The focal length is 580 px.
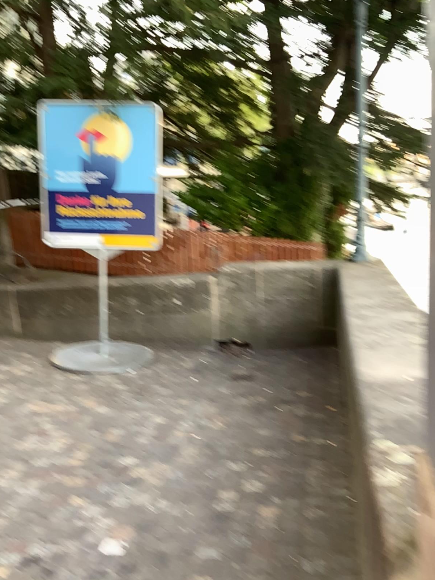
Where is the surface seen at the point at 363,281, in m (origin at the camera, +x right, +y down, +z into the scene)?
(1.10, -0.06, 4.40)

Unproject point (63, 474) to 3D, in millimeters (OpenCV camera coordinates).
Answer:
(-835, 998, 3111)

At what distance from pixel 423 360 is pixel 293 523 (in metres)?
0.90

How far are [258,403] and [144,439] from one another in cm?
94

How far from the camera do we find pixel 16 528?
258 centimetres

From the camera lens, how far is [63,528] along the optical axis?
2.57 m

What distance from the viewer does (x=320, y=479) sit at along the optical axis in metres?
2.91

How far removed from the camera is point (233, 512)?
104 inches

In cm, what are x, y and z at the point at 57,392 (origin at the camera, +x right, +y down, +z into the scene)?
(-126, 81, 454)

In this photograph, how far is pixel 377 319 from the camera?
3202 millimetres

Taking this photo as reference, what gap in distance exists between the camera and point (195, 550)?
2375mm

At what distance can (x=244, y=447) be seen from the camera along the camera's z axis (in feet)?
11.1

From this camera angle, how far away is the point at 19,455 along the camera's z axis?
336 centimetres

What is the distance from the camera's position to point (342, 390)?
4354 millimetres
